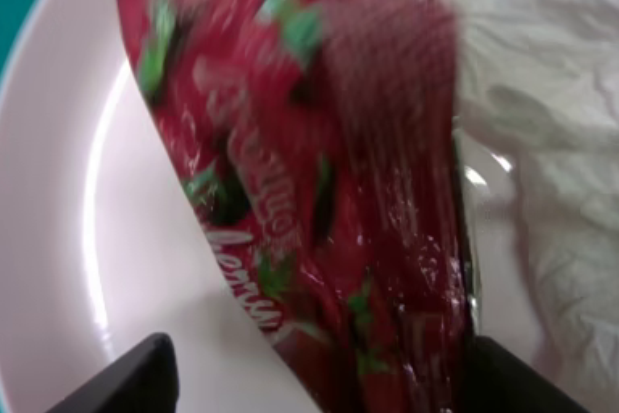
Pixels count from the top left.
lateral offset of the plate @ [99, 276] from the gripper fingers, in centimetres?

5.1cm left or so.

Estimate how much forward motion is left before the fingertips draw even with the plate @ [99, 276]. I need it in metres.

Around 0.028m forward.

